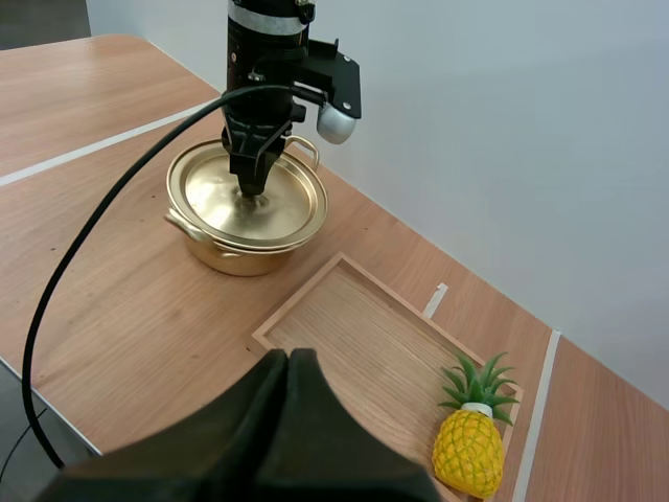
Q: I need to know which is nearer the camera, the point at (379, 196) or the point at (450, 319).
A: point at (450, 319)
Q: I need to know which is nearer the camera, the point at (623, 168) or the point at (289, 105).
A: point at (289, 105)
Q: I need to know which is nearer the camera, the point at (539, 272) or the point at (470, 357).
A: point at (470, 357)
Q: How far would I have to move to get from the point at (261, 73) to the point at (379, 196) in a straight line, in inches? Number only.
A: 12.8
